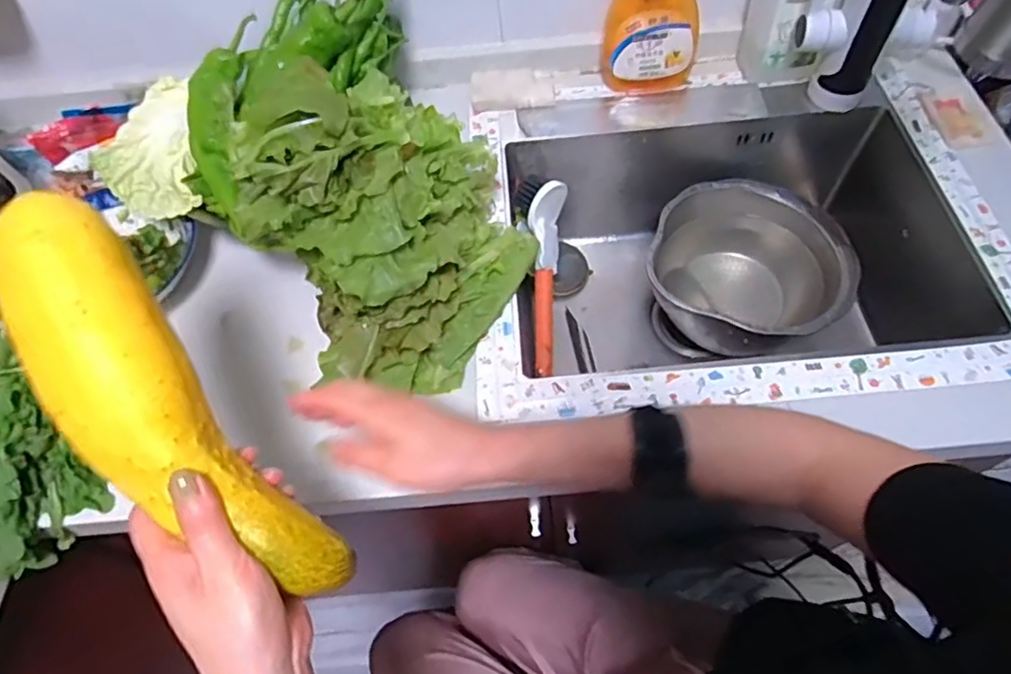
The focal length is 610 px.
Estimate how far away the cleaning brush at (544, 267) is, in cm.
71.8
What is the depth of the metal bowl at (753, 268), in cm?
76.5
